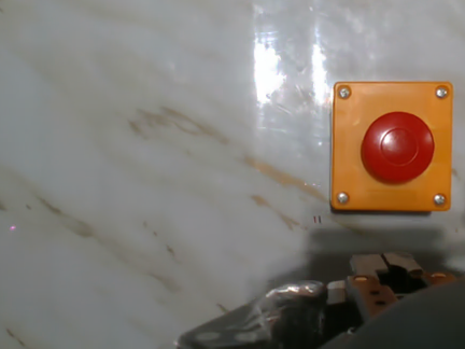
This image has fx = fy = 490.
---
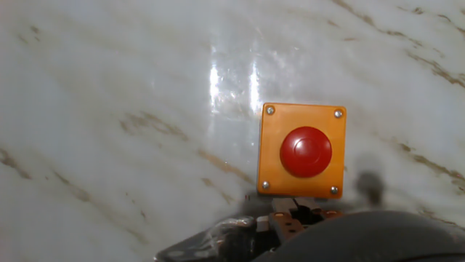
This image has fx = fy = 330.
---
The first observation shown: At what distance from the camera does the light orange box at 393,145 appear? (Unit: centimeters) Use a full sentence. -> The depth of the light orange box at 393,145 is 27.9 centimeters.
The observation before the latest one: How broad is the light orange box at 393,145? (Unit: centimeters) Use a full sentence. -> The light orange box at 393,145 measures 7.2 centimeters across.
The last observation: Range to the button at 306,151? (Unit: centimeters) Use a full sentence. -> The button at 306,151 is at a depth of 26.6 centimeters.
